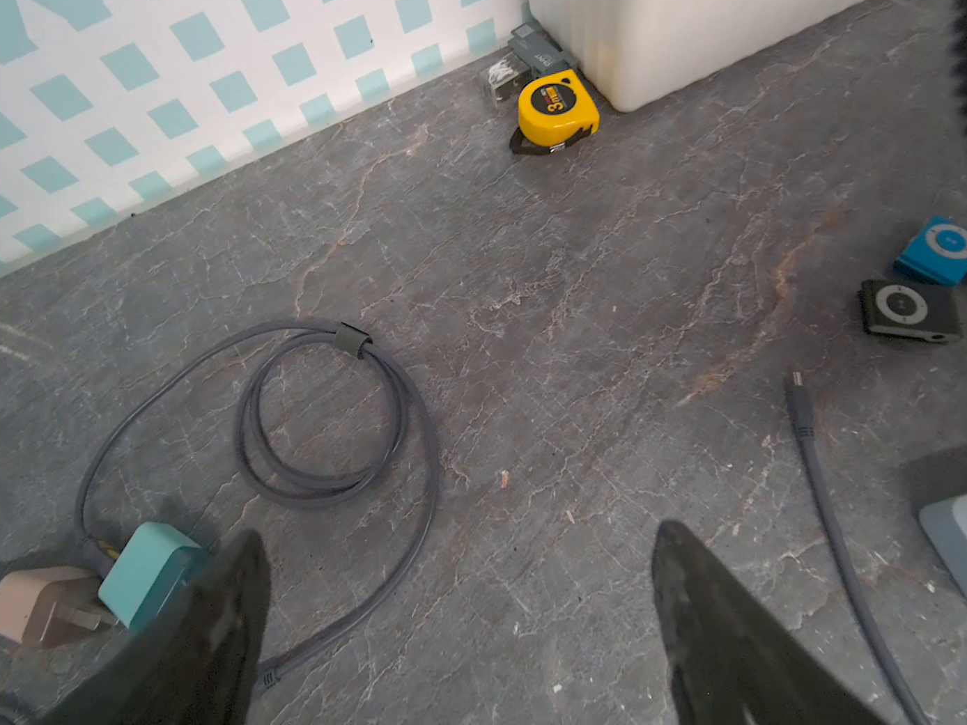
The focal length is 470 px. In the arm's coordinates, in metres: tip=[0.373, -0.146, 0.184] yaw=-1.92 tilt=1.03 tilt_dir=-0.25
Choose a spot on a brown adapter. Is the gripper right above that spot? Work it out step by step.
Brown adapter: at (45, 610)
Spot straight below the gripper: (513, 583)
Offset right in the image ≈ -0.243 m
Offset up in the image ≈ -0.010 m
Image right, in the arm's axes = (cos(yaw), sin(yaw)) = (cos(-1.92), sin(-1.92)) = (-0.342, -0.940)
Image up, in the arm's axes = (-sin(yaw), cos(yaw)) = (0.940, -0.342)
Move = offset right × image right + offset up × image up = -0.243 × (-0.342, -0.940) + (-0.010) × (0.940, -0.342) = (0.074, 0.232) m
Goal = tip + move = (0.373, -0.146) + (0.074, 0.232) = (0.447, 0.086) m
Distance to move = √(0.074² + 0.232²) = 0.244 m
Lined up (within 0.02 m)? 0.244 ≥ 0.02, so no
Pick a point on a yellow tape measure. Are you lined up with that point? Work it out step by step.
Yellow tape measure: at (556, 108)
Spot straight below the gripper: (513, 583)
Offset right in the image ≈ 0.056 m
Offset up in the image ≈ 0.292 m
Image right, in the arm's axes = (cos(yaw), sin(yaw)) = (cos(-1.92), sin(-1.92)) = (-0.342, -0.940)
Image up, in the arm's axes = (-sin(yaw), cos(yaw)) = (0.940, -0.342)
Move = offset right × image right + offset up × image up = 0.056 × (-0.342, -0.940) + 0.292 × (0.940, -0.342) = (0.255, -0.153) m
Goal = tip + move = (0.373, -0.146) + (0.255, -0.153) = (0.628, -0.299) m
Distance to move = √(0.255² + (-0.153)²) = 0.297 m
Lined up (within 0.02 m)? 0.297 ≥ 0.02, so no
